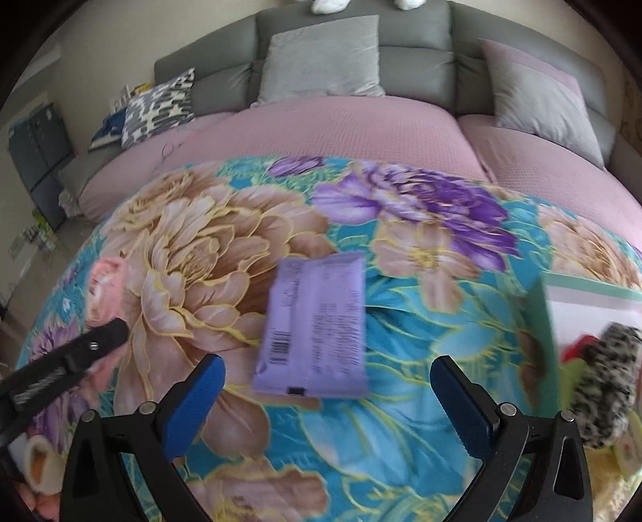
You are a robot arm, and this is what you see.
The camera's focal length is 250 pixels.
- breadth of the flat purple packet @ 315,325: 0.057 metres
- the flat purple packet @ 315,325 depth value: 0.134 metres
